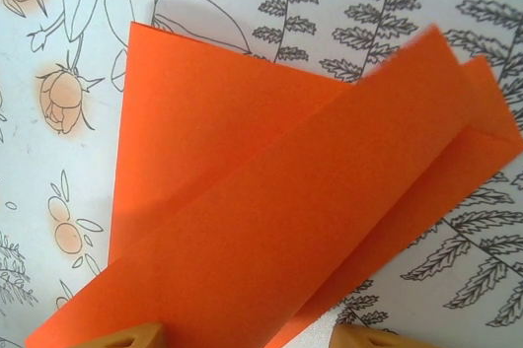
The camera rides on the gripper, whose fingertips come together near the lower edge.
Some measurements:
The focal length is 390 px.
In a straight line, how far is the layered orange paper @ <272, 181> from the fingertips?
approx 4 cm
